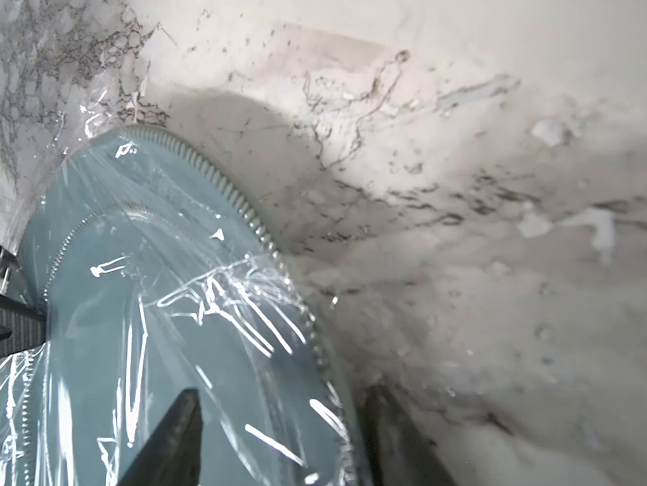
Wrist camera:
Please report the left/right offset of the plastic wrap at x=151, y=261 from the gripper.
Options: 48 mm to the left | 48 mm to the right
48 mm to the left
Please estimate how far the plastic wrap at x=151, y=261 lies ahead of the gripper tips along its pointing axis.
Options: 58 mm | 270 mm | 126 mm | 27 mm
58 mm
